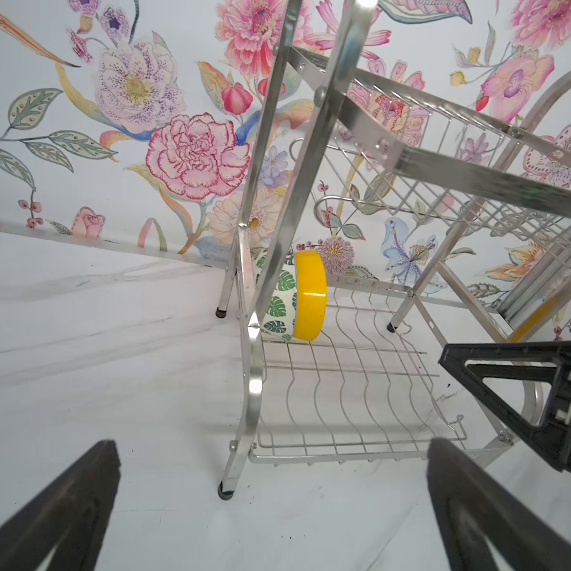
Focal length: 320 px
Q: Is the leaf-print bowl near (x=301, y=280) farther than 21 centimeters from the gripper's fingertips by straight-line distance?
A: Yes.
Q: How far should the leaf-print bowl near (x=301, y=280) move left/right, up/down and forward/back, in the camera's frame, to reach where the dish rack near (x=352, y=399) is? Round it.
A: Right by 8 centimeters, down by 15 centimeters, forward by 8 centimeters.
